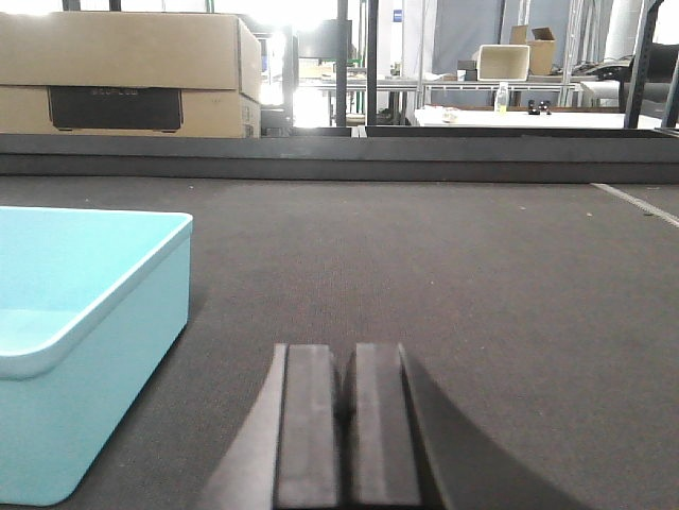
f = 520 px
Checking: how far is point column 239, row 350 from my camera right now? 16.6 inches.
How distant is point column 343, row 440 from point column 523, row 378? 13.8 inches.
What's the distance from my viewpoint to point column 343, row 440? 3.4 inches.
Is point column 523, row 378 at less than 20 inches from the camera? Yep.
